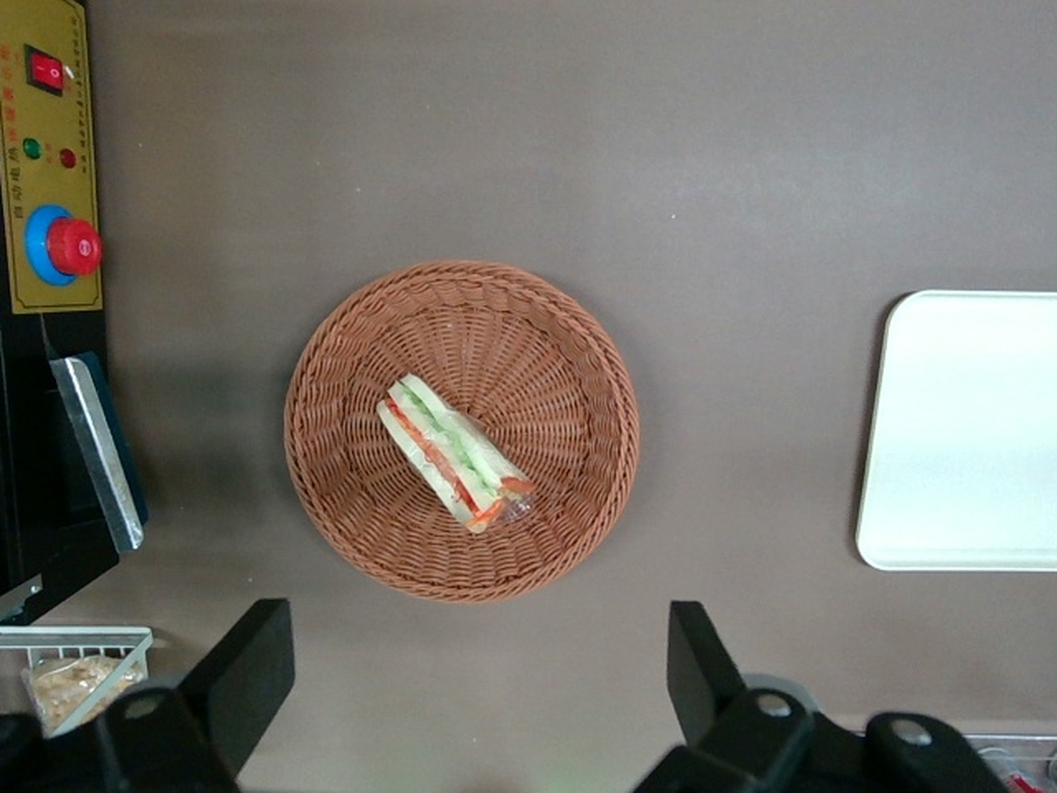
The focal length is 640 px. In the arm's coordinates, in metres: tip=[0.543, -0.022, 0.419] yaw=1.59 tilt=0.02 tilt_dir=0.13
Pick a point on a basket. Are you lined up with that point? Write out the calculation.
Basket: at (504, 346)
Where the gripper would land: (514, 378)
Gap right in the image ≈ -0.008 m
Gap up in the image ≈ 0.028 m
Image right, in the arm's axes = (cos(yaw), sin(yaw)) = (cos(1.59), sin(1.59)) = (-0.019, 1.000)
Image up, in the arm's axes = (-sin(yaw), cos(yaw)) = (-1.000, -0.019)
Move = gap right × image right + gap up × image up = -0.008 × (-0.019, 1.000) + 0.028 × (-1.000, -0.019) = (-0.028, -0.009) m
Goal = tip + move = (0.543, -0.022) + (-0.028, -0.009) = (0.515, -0.031) m
Distance to move = √((-0.028)² + (-0.009)²) = 0.029 m
Lined up (within 0.02 m)? 0.029 ≥ 0.02, so no
